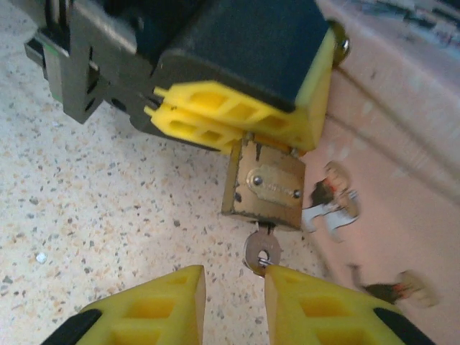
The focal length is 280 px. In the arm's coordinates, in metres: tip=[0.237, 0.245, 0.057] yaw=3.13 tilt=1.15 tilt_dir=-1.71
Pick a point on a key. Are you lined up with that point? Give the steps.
Key: pixel (260, 253)
Spot straight below the gripper: (206, 312)
Gap right in the image ≈ 0.007 m
Gap up in the image ≈ 0.008 m
Image right, in the arm's axes = (cos(yaw), sin(yaw)) = (cos(3.13), sin(3.13)) = (-1.000, 0.012)
Image up, in the arm's axes = (-sin(yaw), cos(yaw)) = (-0.012, -1.000)
Move = gap right × image right + gap up × image up = 0.007 × (-1.000, 0.012) + 0.008 × (-0.012, -1.000) = (-0.007, -0.008) m
New position = tip + move = (0.237, 0.245) + (-0.007, -0.008) = (0.230, 0.237) m
Length of the move = √((-0.007)² + (-0.008)²) = 0.011 m
Lined up (within 0.02 m)? 0.011 < 0.02, so yes
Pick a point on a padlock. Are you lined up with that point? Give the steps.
Padlock: pixel (262, 185)
Spot straight below the gripper: (206, 312)
Gap right in the image ≈ 0.004 m
Gap up in the image ≈ 0.024 m
Image right, in the arm's axes = (cos(yaw), sin(yaw)) = (cos(3.13), sin(3.13)) = (-1.000, 0.012)
Image up, in the arm's axes = (-sin(yaw), cos(yaw)) = (-0.012, -1.000)
Move = gap right × image right + gap up × image up = 0.004 × (-1.000, 0.012) + 0.024 × (-0.012, -1.000) = (-0.004, -0.024) m
New position = tip + move = (0.237, 0.245) + (-0.004, -0.024) = (0.233, 0.221) m
Length of the move = √((-0.004)² + (-0.024)²) = 0.024 m
Lined up (within 0.02 m)? 0.024 ≥ 0.02, so no
